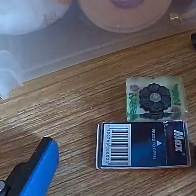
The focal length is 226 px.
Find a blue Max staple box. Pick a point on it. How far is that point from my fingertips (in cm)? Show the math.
Where the fingertips would meet: pixel (126, 141), depth: about 13.1 cm
Blue Max staple box: pixel (143, 145), depth: about 11.6 cm
Ahead = object depth - fingertip depth = 11.6 - 13.1 = -1.5 cm
Right of the fingertips: about 0.9 cm
Down from the fingertips: about -0.2 cm
Distance = sqrt(ahead^2 + right^2 + down^2) = sqrt((-1.5)^2 + 0.9^2 + (-0.2)^2) = 1.8 cm
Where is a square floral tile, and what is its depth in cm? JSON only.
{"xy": [155, 98], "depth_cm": 12.7}
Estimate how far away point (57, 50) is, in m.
0.138
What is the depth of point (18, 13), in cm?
10.3
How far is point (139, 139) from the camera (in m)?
0.117
